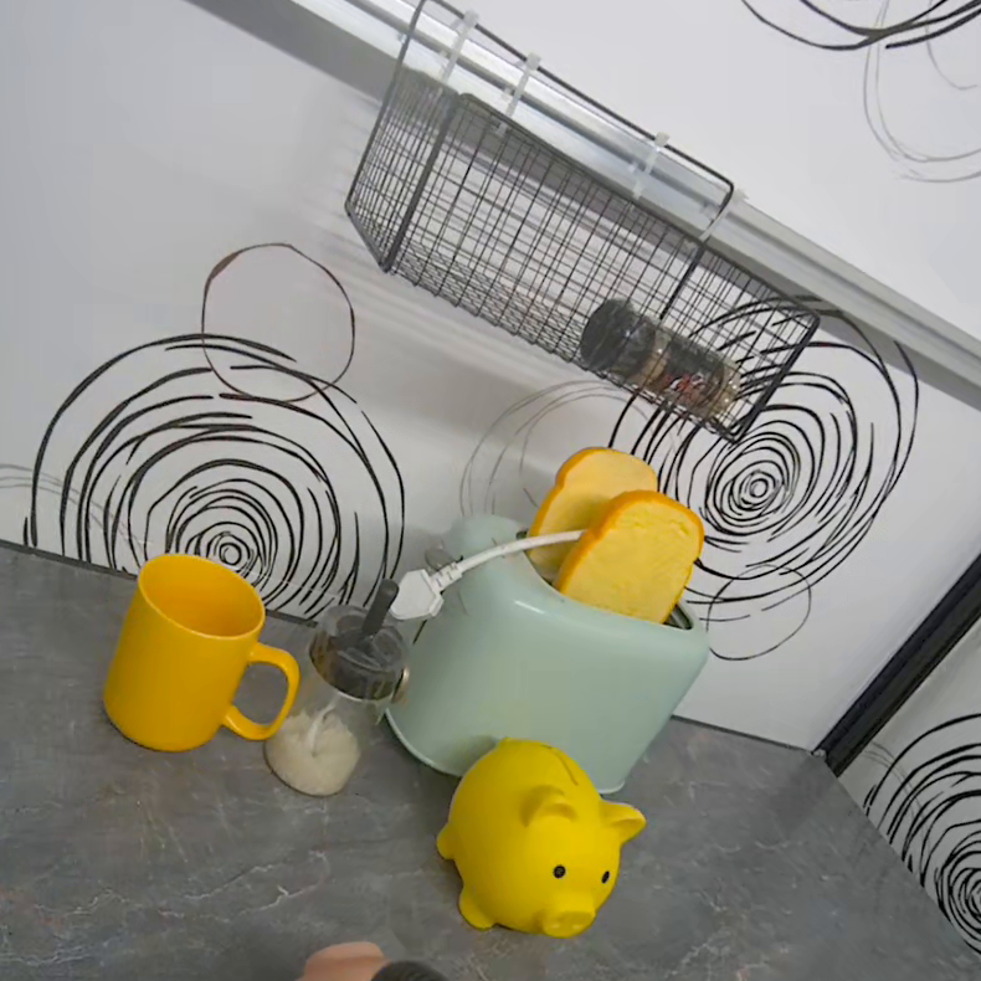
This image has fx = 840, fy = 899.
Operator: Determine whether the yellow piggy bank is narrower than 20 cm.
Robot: yes
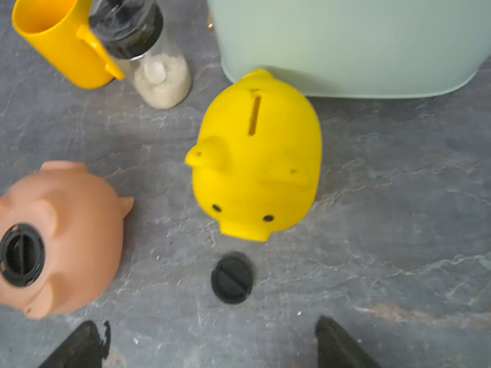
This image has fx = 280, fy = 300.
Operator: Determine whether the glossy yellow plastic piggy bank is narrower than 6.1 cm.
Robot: no
